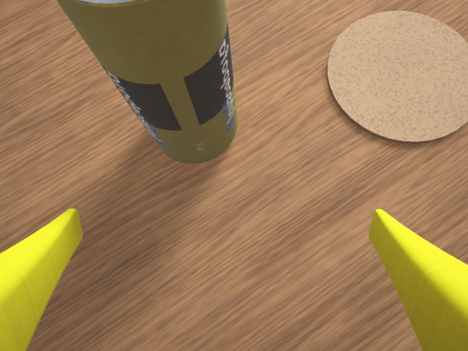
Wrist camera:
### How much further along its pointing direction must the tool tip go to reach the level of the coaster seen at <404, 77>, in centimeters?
The coaster seen at <404, 77>: 11 centimeters.

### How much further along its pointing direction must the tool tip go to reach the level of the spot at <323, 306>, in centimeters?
The spot at <323, 306>: 3 centimeters.

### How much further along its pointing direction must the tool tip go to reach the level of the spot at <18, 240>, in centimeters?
The spot at <18, 240>: 6 centimeters.

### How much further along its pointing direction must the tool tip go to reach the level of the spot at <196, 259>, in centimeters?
The spot at <196, 259>: 5 centimeters.

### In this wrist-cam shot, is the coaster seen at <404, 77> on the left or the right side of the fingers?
It's right for the coaster seen at <404, 77>.

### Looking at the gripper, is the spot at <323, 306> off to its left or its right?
It's right for the spot at <323, 306>.

